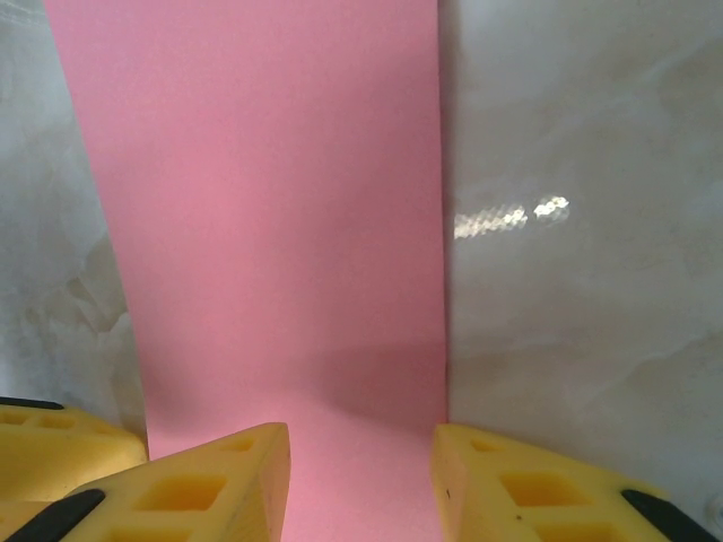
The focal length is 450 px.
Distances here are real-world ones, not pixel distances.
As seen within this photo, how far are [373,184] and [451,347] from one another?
1.40 inches

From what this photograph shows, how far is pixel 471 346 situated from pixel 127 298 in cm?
10.5

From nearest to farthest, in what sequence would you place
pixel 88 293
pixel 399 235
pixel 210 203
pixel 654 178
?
pixel 654 178
pixel 399 235
pixel 210 203
pixel 88 293

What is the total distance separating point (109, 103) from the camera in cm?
12.0

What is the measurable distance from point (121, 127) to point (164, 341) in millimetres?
61

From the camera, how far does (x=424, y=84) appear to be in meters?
0.080

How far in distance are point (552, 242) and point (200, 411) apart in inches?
4.16

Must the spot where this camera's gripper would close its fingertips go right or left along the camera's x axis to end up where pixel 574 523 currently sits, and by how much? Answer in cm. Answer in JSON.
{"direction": "right", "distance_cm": 2.7}

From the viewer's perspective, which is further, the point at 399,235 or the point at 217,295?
the point at 217,295

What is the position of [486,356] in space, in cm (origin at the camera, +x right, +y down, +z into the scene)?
(2.4, 1.5, 8.4)

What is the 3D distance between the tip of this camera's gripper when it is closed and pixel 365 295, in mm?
31

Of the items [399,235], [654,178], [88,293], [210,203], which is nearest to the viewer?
[654,178]

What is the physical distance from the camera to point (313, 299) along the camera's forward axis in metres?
0.100

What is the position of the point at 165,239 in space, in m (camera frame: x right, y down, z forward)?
(-0.054, -0.010, 0.121)

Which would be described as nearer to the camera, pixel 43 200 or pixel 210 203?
pixel 210 203

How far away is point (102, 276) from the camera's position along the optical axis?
139 mm

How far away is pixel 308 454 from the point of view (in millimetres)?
111

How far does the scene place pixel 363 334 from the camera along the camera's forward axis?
0.096 meters

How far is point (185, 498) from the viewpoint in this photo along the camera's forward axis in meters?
0.071

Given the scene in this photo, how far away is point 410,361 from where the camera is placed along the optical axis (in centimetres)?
9.2

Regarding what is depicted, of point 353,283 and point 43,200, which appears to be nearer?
point 353,283

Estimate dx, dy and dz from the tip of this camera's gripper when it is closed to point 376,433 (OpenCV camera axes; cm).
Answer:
(0.3, 0.0, 0.6)

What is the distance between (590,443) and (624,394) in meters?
0.011

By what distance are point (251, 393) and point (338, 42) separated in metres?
0.086

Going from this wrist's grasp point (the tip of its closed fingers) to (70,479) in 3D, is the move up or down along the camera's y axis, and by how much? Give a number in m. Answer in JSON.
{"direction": "down", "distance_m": 0.020}

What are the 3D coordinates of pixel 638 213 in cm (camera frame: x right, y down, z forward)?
(4.3, -1.0, 6.8)

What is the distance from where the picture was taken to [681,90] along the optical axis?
6.3 centimetres
